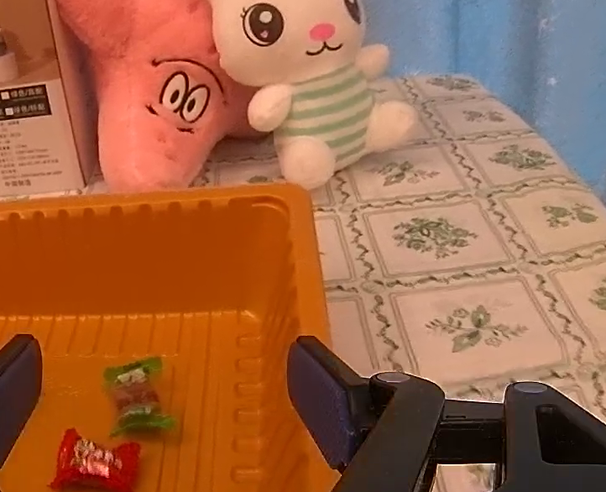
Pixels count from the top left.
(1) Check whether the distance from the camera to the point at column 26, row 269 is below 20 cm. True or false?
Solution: False
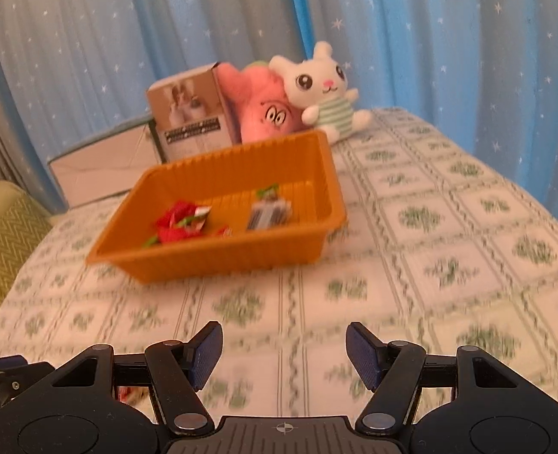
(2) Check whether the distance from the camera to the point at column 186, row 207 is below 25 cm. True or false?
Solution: False
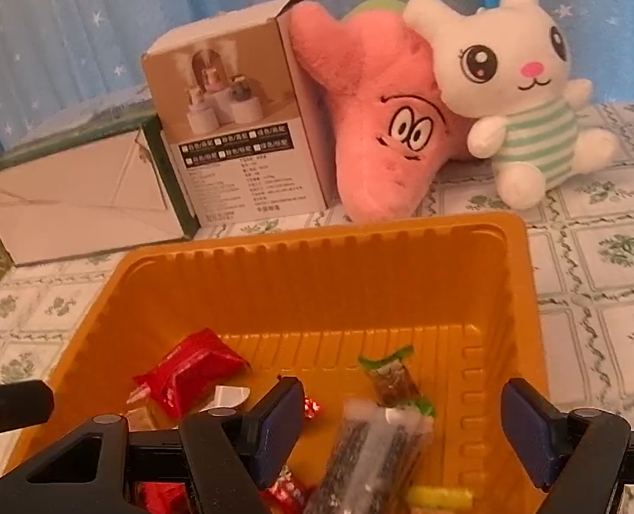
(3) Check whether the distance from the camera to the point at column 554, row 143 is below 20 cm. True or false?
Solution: False
